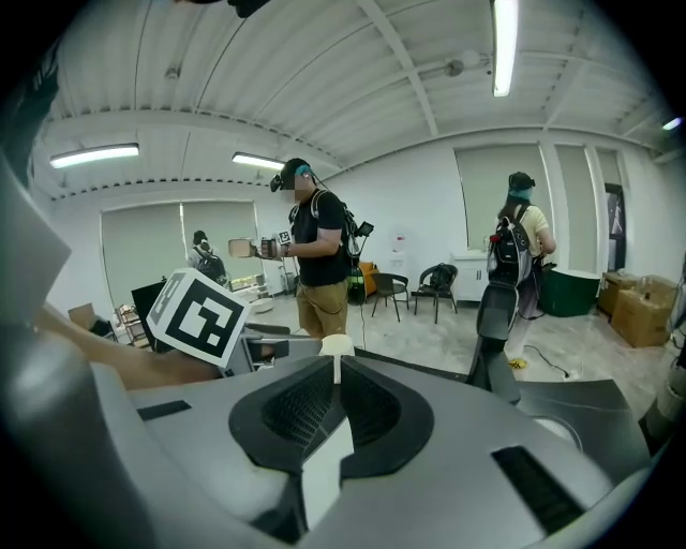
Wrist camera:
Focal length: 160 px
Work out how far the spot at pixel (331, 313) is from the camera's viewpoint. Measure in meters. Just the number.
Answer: 0.995
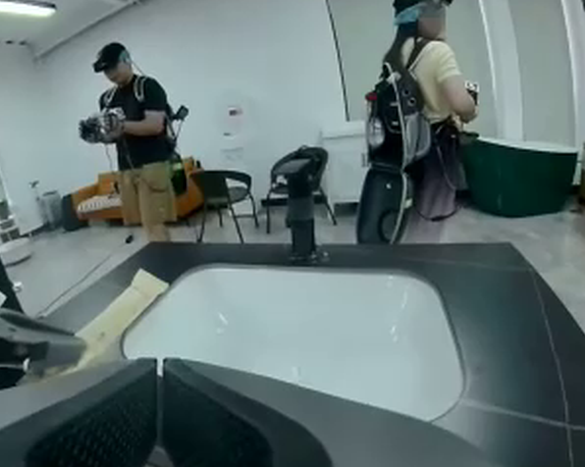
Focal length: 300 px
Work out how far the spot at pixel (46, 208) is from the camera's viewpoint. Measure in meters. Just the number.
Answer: 3.143
